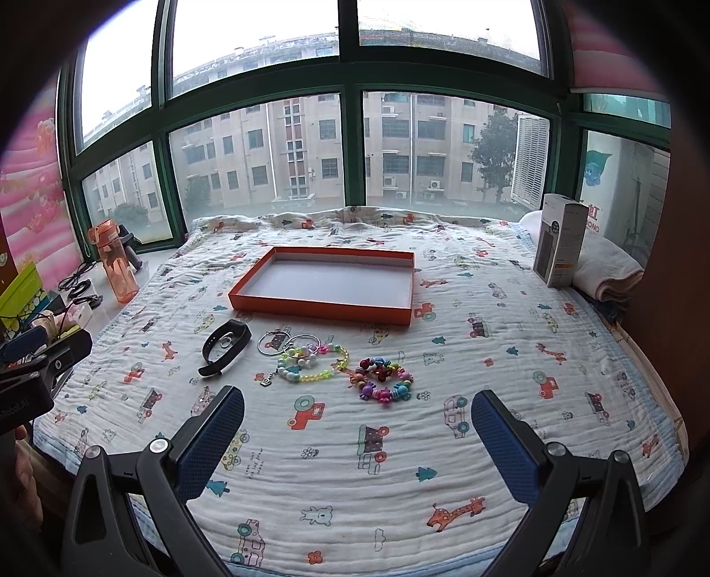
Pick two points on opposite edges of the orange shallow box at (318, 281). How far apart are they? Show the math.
Physical size ≈ 31.1 cm
Edge pixels: (243, 275), (413, 289)
Size in pixels = sqrt((413 - 243)^2 + (289 - 275)^2) = 171 px
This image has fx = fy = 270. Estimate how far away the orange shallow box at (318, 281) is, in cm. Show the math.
Depth = focal length * physical size / size in pixels = 270 * 31.1 / 171 = 49.1 cm
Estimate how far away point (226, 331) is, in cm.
37.9
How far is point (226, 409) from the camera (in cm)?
8.9
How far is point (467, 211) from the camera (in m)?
0.728
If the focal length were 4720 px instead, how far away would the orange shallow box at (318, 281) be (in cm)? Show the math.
Depth = focal length * physical size / size in pixels = 4720 * 31.1 / 171 = 858.4 cm
